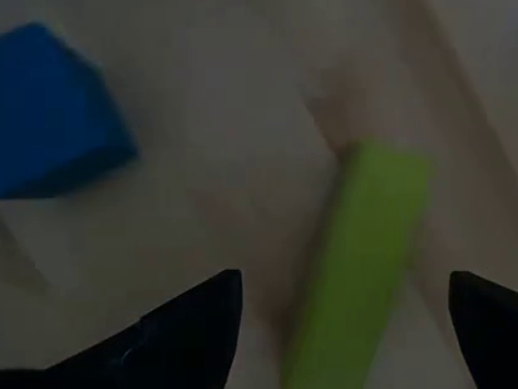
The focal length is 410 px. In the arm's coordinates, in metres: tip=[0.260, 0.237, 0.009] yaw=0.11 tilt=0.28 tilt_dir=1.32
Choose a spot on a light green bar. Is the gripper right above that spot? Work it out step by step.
Light green bar: at (358, 270)
Going straight down, the gripper lands at: (342, 276)
Gap right in the image ≈ 0.004 m
Gap up in the image ≈ 0.002 m
Image right, in the arm's axes = (cos(yaw), sin(yaw)) = (cos(0.11), sin(0.11)) = (0.994, 0.110)
Image up, in the arm's axes = (-sin(yaw), cos(yaw)) = (-0.110, 0.994)
Move = gap right * image right + gap up * image up = 0.004 * (0.994, 0.110) + 0.002 * (-0.110, 0.994) = (0.004, 0.002) m
Goal = tip + move = (0.260, 0.237) + (0.004, 0.002) = (0.264, 0.239) m
Distance to move = sqrt(0.004^2 + 0.002^2) = 0.004 m
Lined up (within 0.02 m)? 0.004 < 0.02, so yes
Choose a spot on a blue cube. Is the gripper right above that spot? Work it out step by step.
Blue cube: at (24, 107)
Going straight down, the gripper lands at: (342, 276)
Gap right in the image ≈ -0.073 m
Gap up in the image ≈ 0.042 m
Image right, in the arm's axes = (cos(yaw), sin(yaw)) = (cos(0.11), sin(0.11)) = (0.994, 0.110)
Image up, in the arm's axes = (-sin(yaw), cos(yaw)) = (-0.110, 0.994)
Move = gap right * image right + gap up * image up = -0.073 * (0.994, 0.110) + 0.042 * (-0.110, 0.994) = (-0.077, 0.034) m
Goal = tip + move = (0.260, 0.237) + (-0.077, 0.034) = (0.183, 0.271) m
Distance to move = sqrt((-0.077)^2 + 0.034^2) = 0.084 m
Lined up (within 0.02 m)? 0.084 >= 0.02, so no
